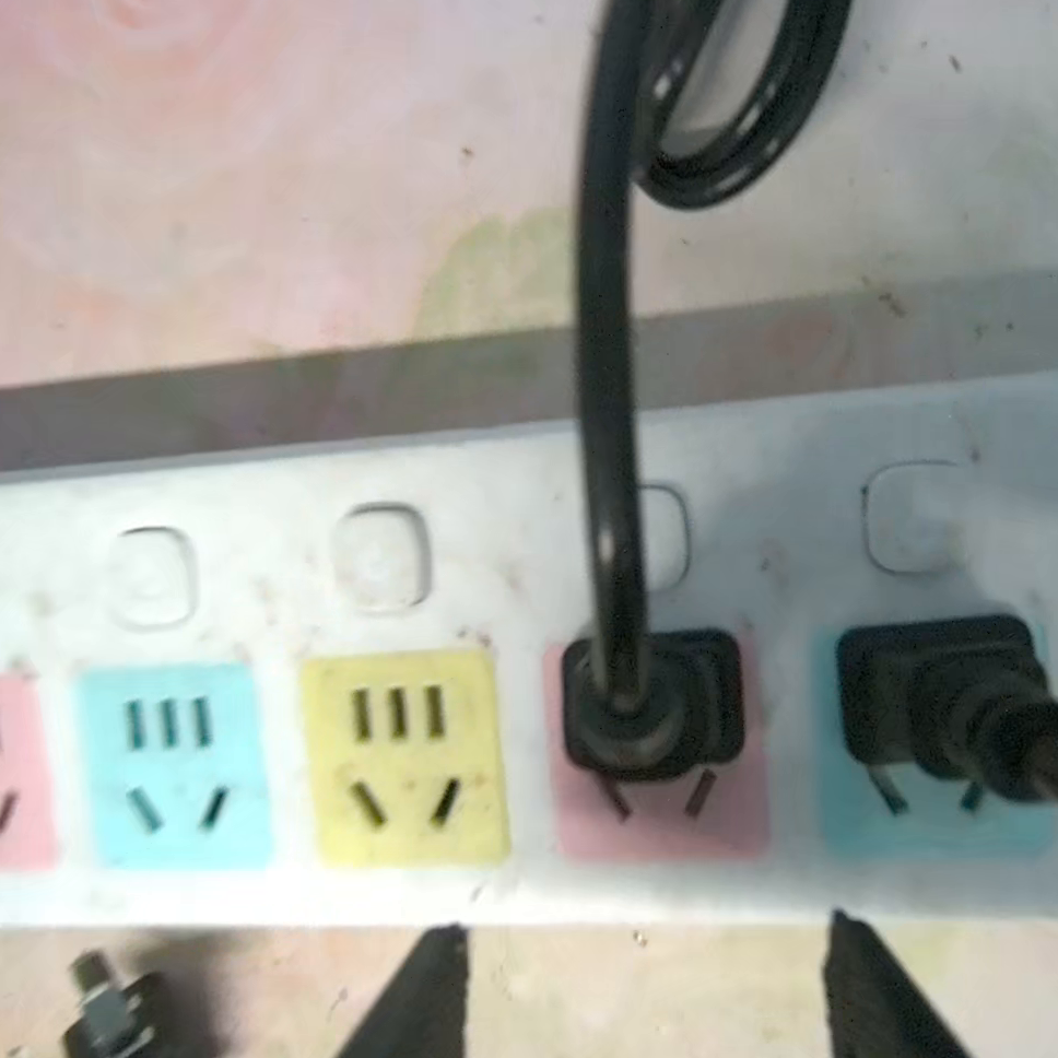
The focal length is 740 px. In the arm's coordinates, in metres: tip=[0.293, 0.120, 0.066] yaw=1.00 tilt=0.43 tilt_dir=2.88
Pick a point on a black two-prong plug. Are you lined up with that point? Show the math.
Black two-prong plug: pixel (684, 731)
Spot straight below the gripper: (644, 879)
Error right in the picture ≈ 0.007 m
Error up in the picture ≈ 0.025 m
Picture right, in the arm's axes = (cos(yaw), sin(yaw)) = (cos(1.00), sin(1.00)) = (0.540, 0.841)
Picture up, in the arm's axes = (-sin(yaw), cos(yaw)) = (-0.841, 0.540)
Move = error right × picture right + error up × picture up = 0.007 × (0.540, 0.841) + 0.025 × (-0.841, 0.540) = (-0.017, 0.019) m
Goal = tip + move = (0.293, 0.120) + (-0.017, 0.019) = (0.276, 0.139) m
Distance to move = √((-0.017)² + 0.019²) = 0.025 m
Lined up (within 0.02 m)? 0.025 ≥ 0.02, so no
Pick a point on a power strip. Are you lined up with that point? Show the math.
Power strip: pixel (181, 690)
Spot straight below the gripper: (644, 879)
Error right in the picture ≈ -0.079 m
Error up in the picture ≈ 0.024 m
Picture right, in the arm's axes = (cos(yaw), sin(yaw)) = (cos(1.00), sin(1.00)) = (0.540, 0.841)
Picture up, in the arm's axes = (-sin(yaw), cos(yaw)) = (-0.841, 0.540)
Move = error right × picture right + error up × picture up = -0.079 × (0.540, 0.841) + 0.024 × (-0.841, 0.540) = (-0.063, -0.053) m
Goal = tip + move = (0.293, 0.120) + (-0.063, -0.053) = (0.230, 0.067) m
Distance to move = √((-0.063)² + (-0.053)²) = 0.082 m
Lined up (within 0.02 m)? 0.082 ≥ 0.02, so no
